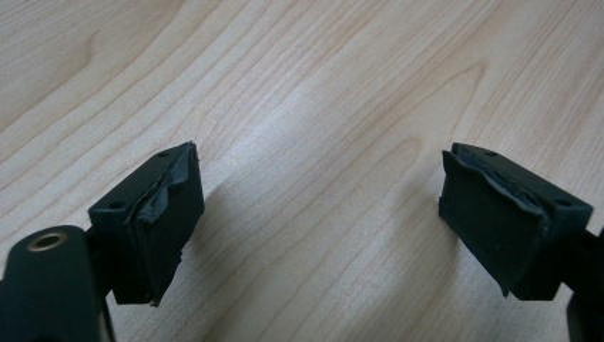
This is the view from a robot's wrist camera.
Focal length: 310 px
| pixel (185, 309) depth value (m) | 0.088 |
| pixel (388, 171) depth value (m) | 0.106 |
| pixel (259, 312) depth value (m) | 0.088 |
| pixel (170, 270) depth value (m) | 0.070 |
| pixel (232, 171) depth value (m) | 0.106 |
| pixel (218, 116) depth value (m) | 0.115 |
